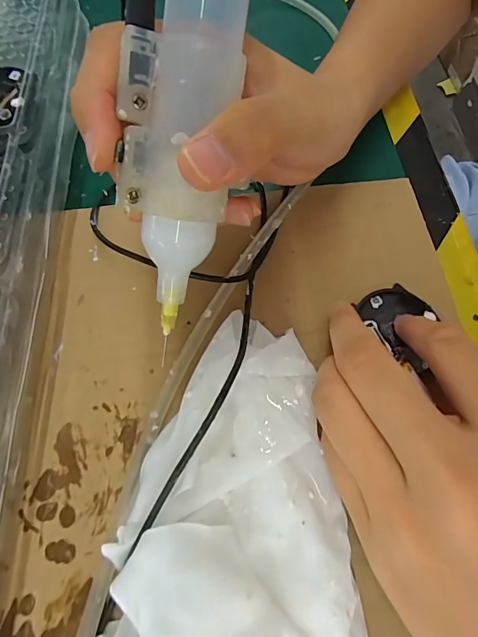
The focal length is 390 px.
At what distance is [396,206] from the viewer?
0.205m

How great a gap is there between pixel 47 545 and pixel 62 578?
13mm

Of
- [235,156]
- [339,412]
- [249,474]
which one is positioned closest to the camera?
[235,156]

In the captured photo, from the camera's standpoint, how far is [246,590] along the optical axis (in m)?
0.143

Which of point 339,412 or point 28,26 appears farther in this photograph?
point 28,26

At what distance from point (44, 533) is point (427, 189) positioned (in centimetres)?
24.6

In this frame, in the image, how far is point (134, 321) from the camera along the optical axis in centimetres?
19.7

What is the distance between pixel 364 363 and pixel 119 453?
0.111m

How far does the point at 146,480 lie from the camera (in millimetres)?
162

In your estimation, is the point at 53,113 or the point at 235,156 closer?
the point at 235,156

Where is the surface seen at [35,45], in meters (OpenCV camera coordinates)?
(-0.123, -0.165, 0.208)

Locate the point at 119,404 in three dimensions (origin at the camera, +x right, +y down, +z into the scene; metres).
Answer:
(-0.053, 0.035, 0.186)

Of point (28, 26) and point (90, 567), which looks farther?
point (28, 26)

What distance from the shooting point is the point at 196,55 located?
0.098m

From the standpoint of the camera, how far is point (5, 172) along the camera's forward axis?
0.612ft

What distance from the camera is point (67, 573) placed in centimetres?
16.9

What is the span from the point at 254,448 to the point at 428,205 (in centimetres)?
15.9

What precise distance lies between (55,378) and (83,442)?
0.033 metres

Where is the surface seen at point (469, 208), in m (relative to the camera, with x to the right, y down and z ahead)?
(0.217, -0.106, 0.341)

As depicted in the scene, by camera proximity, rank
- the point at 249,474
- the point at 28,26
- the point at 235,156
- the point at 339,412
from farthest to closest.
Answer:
the point at 28,26
the point at 249,474
the point at 339,412
the point at 235,156

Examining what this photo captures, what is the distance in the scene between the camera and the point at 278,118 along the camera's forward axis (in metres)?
0.104

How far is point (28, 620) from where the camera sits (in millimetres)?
166

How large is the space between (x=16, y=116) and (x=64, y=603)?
213 mm
